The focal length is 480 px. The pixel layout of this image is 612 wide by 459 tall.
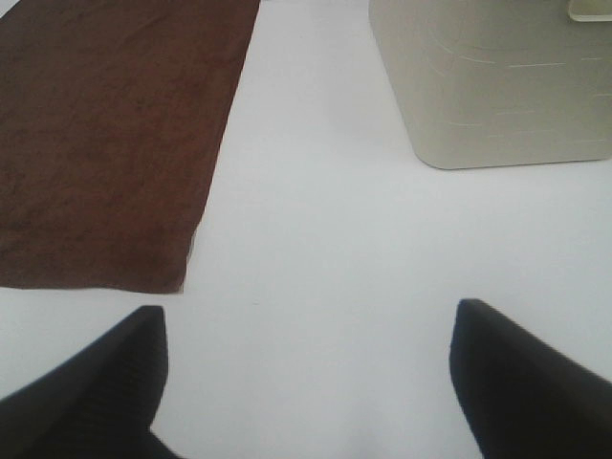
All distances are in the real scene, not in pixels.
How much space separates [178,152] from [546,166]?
364 millimetres

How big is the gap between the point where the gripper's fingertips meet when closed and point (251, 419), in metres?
0.233

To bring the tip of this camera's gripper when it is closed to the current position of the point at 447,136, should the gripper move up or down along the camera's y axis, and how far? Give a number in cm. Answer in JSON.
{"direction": "up", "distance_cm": 10.0}

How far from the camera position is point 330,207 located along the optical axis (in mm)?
438

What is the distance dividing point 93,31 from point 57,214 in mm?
290

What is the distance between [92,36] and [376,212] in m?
0.423

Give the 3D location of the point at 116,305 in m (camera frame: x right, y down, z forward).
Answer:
(-0.148, 0.072, 0.374)

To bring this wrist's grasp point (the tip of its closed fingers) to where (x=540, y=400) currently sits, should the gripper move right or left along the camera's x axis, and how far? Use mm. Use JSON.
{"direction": "right", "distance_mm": 39}

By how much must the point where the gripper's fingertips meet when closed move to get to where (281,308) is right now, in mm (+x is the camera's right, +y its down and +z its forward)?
(-19, 43, 254)

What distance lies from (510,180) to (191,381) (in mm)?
338

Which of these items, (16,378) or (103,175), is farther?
(103,175)

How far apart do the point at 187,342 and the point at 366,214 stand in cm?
18.8

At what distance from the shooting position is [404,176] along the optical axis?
0.463 meters

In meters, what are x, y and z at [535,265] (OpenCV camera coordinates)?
(0.191, 0.044, 0.403)

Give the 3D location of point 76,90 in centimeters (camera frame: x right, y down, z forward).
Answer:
(-25.2, -13.5, 53.2)

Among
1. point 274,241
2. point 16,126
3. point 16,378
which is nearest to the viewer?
point 16,378

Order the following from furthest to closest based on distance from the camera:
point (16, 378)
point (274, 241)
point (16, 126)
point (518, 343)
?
point (16, 126)
point (274, 241)
point (16, 378)
point (518, 343)

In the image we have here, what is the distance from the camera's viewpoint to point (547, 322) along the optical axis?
371 millimetres

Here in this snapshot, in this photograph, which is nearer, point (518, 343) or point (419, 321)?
point (518, 343)

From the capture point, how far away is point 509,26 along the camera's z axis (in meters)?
0.328

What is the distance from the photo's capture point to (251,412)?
1.071 ft

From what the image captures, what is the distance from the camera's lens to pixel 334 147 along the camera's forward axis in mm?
486

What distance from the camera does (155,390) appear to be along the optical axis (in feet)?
0.363

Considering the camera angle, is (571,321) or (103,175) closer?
(571,321)

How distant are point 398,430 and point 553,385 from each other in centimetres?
26.9

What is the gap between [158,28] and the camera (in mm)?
610

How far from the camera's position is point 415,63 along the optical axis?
44.2 cm
